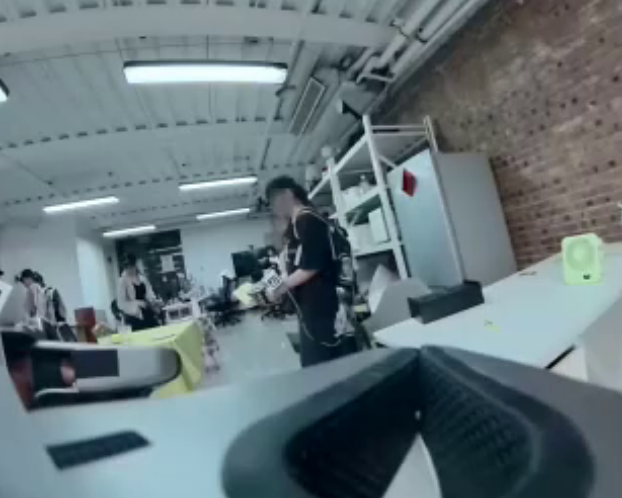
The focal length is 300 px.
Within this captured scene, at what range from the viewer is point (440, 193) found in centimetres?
161.8

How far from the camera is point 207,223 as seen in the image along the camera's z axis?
5.52 meters

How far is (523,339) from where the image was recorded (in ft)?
1.98

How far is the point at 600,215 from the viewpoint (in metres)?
1.15

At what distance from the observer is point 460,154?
1697mm

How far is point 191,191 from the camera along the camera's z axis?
5.25 metres

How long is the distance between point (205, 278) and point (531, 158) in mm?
5095

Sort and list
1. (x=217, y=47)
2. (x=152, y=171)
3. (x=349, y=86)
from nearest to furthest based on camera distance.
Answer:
(x=217, y=47) < (x=349, y=86) < (x=152, y=171)

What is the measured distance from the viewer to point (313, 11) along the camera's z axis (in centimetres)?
205.2

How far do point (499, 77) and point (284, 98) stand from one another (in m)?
2.46

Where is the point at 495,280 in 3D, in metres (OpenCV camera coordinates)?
(1.113, 0.234, 1.679)

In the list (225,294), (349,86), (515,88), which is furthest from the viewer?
(225,294)

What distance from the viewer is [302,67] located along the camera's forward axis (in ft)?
9.21

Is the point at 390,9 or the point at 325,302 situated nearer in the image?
the point at 325,302

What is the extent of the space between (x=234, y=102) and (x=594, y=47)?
3423 millimetres

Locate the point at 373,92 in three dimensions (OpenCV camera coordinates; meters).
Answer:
(0.556, -1.562, 2.776)

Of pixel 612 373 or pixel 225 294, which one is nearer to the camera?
pixel 612 373

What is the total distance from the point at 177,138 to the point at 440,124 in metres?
3.26

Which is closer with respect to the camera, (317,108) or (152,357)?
(152,357)

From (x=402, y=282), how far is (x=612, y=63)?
5.691ft

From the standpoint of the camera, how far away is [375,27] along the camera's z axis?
2166 mm

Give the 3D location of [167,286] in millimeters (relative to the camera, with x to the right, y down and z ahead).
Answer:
(-2445, 662, 5436)

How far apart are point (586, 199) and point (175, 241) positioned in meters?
5.74
